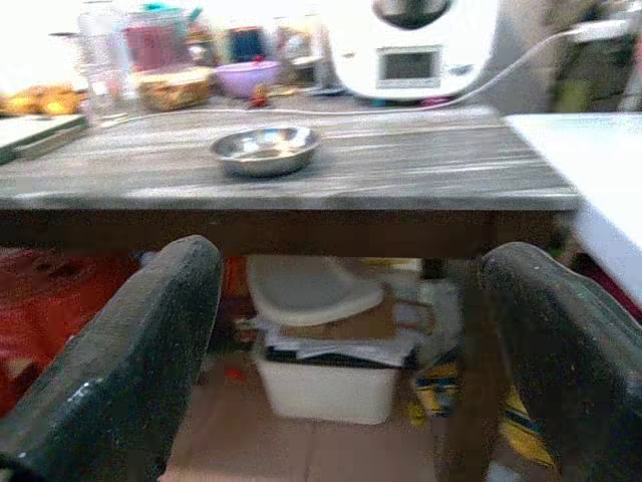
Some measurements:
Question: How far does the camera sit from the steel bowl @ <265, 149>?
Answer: Roughly 50.4 cm from the viewpoint.

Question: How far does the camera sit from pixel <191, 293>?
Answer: Roughly 8.0 cm from the viewpoint.

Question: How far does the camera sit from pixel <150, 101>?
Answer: Roughly 80.8 cm from the viewpoint.

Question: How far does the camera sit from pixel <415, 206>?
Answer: Roughly 38.7 cm from the viewpoint.

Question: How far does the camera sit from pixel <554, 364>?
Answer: Roughly 7.2 cm from the viewpoint.

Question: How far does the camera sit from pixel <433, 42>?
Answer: Roughly 67.7 cm from the viewpoint.

